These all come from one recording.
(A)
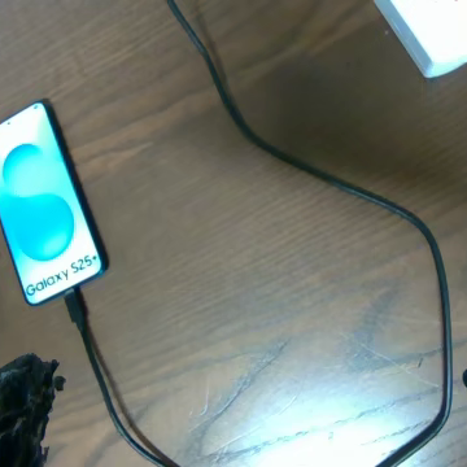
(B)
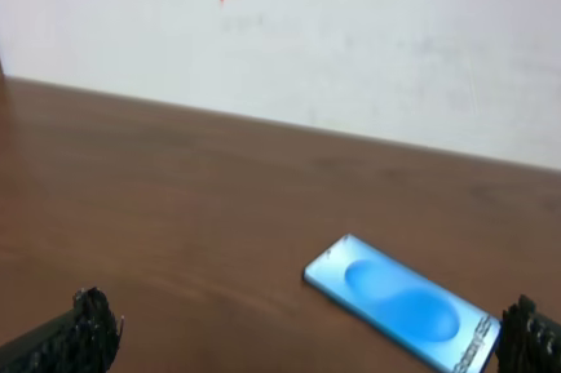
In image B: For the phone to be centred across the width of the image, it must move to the left.
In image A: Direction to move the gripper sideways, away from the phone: right.
